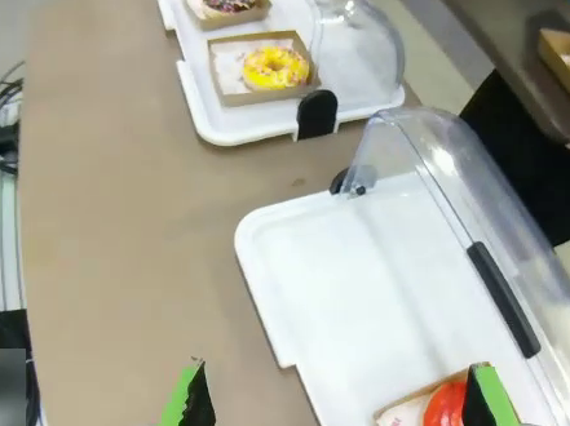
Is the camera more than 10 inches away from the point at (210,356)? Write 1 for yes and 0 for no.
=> 1
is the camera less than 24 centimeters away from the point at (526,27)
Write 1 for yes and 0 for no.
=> 0
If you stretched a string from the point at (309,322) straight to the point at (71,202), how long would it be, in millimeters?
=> approximately 330 millimeters
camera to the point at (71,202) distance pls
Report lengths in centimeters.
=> approximately 55 centimeters
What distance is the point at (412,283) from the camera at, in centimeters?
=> approximately 52 centimeters
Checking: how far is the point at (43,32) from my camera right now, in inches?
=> approximately 29 inches
